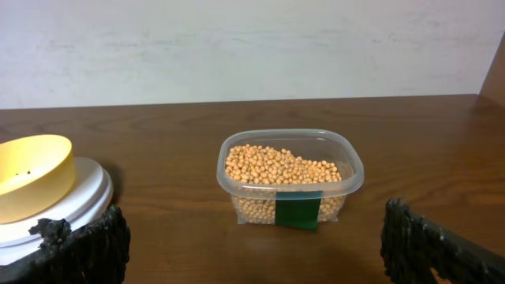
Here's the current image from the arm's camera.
In a straight line, how far is the white scale at <81, 206> from the fingertips?
~0.269 meters
How much left-right adjustment before the fingers are lined up with the pale yellow bowl at <37, 166>?
left: 0.271 meters
Looking at this frame, how far are the fingertips from the green label at <297, 211>?
~0.185 meters
If the gripper moves 0.3 meters in the direction it points, is it still short of the pale yellow bowl at <37, 166>, or not? Yes or no?
no
